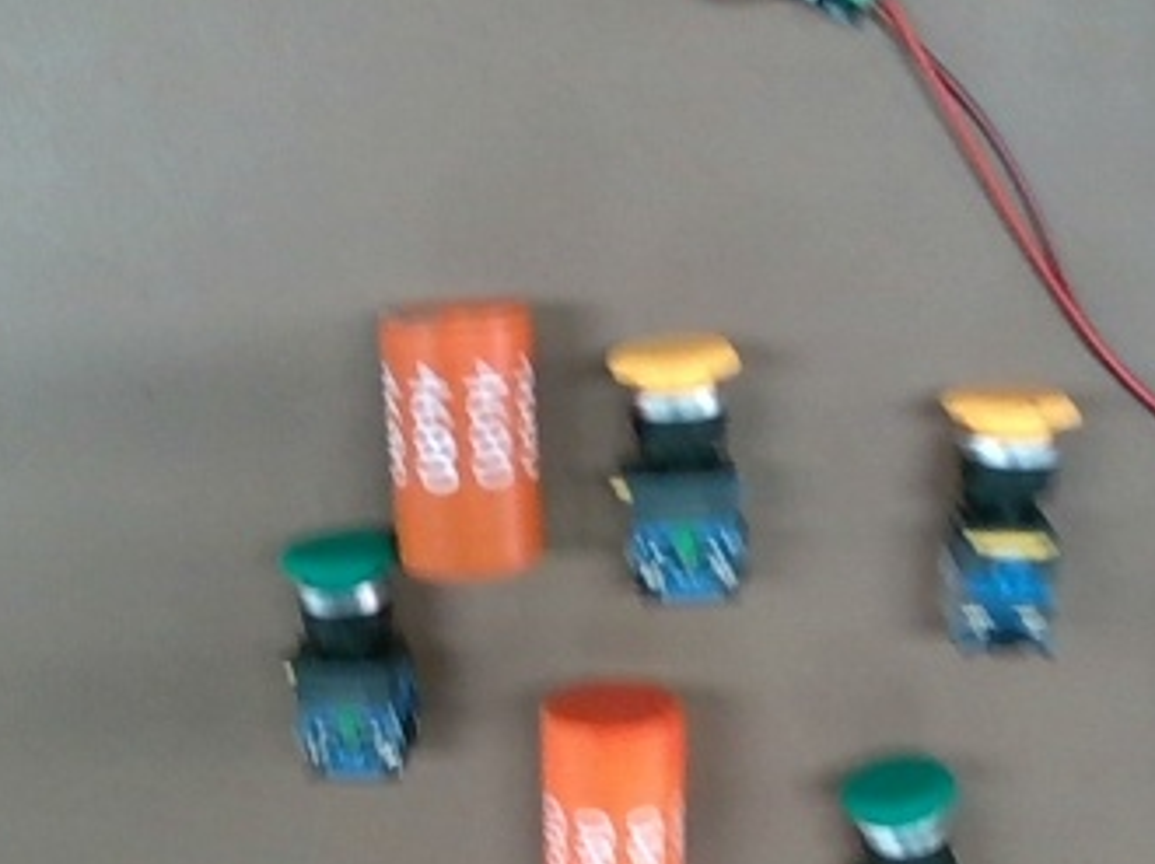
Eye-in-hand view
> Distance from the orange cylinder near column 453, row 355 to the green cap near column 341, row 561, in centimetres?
around 8.0 cm
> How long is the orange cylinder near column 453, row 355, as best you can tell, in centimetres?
around 8.3 cm
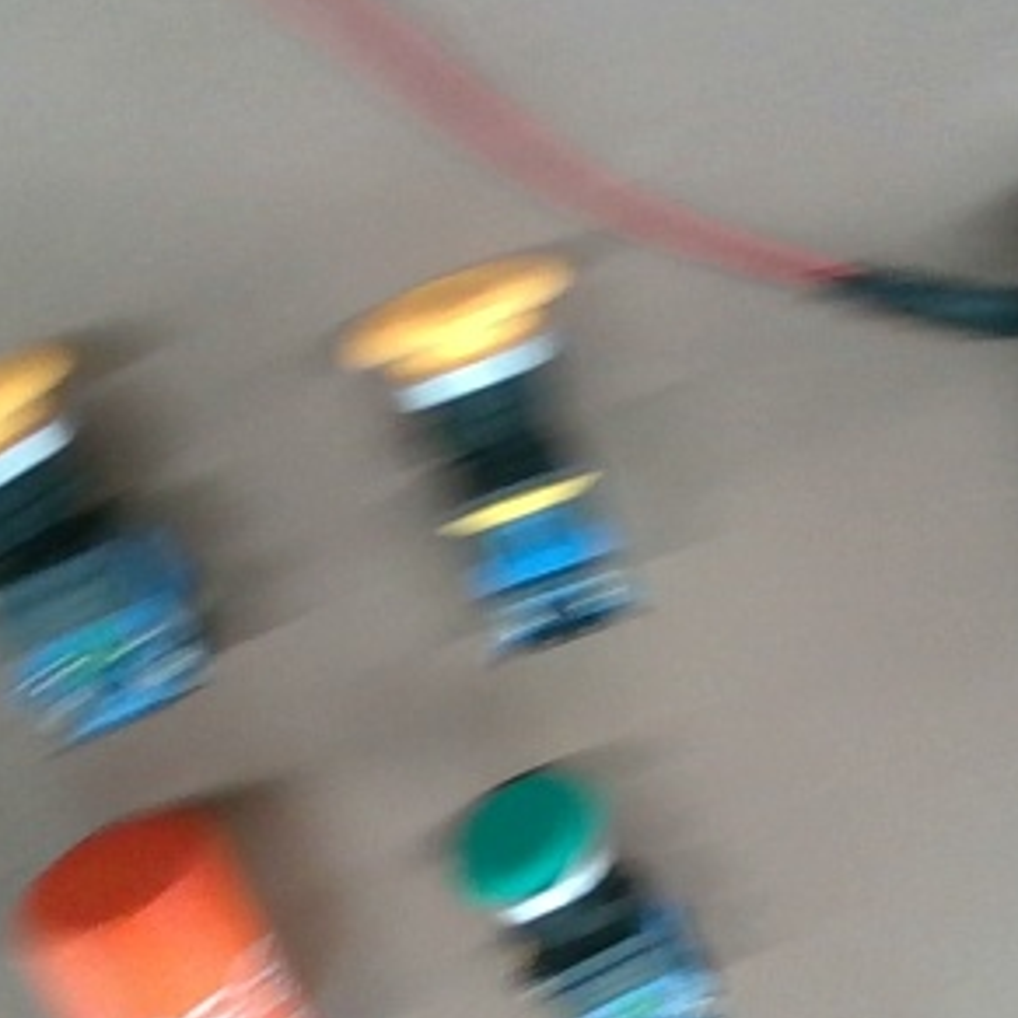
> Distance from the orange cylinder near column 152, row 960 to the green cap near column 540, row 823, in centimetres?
around 9.5 cm
